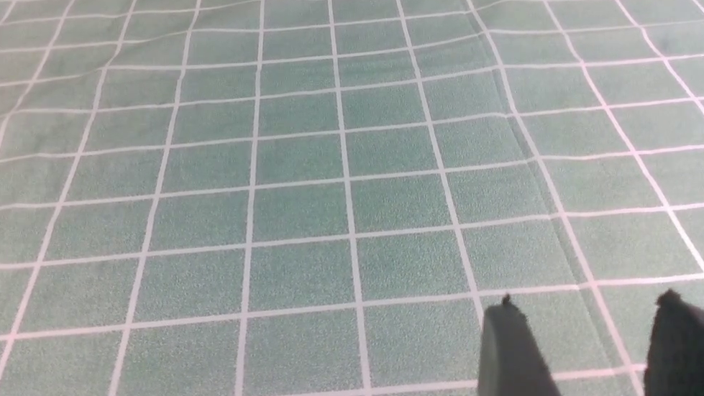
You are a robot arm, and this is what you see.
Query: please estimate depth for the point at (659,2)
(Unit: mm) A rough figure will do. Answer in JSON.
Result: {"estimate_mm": 423}
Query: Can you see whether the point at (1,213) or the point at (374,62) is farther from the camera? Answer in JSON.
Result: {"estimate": "point at (374,62)"}
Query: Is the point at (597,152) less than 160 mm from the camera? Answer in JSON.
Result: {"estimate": false}
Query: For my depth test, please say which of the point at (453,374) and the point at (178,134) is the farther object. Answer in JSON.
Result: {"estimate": "point at (178,134)"}
